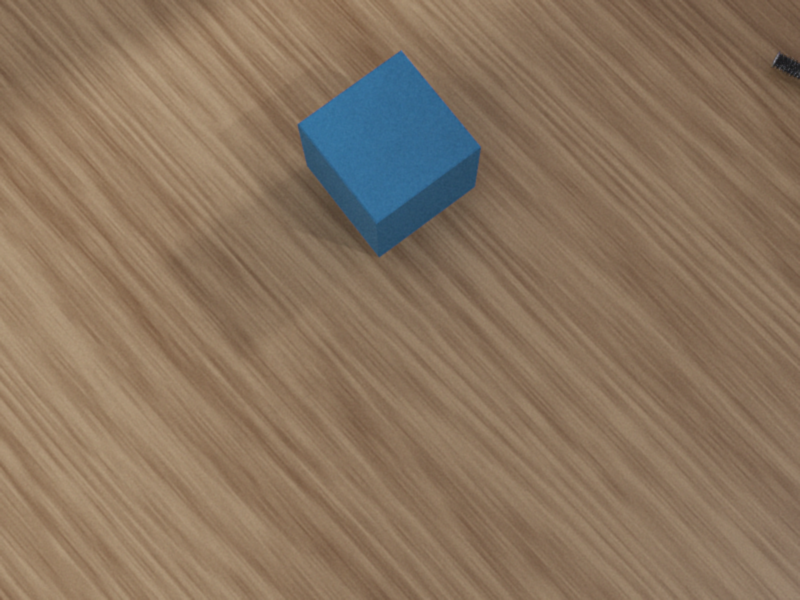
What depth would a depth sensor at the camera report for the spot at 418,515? 12.5 inches
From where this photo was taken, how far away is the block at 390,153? 12.1 inches
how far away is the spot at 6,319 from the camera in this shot 13.0 inches
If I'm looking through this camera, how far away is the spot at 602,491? 12.6 inches
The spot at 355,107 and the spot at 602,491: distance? 4.3 inches
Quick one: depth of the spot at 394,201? 12.0 inches
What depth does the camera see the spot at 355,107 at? 12.2 inches
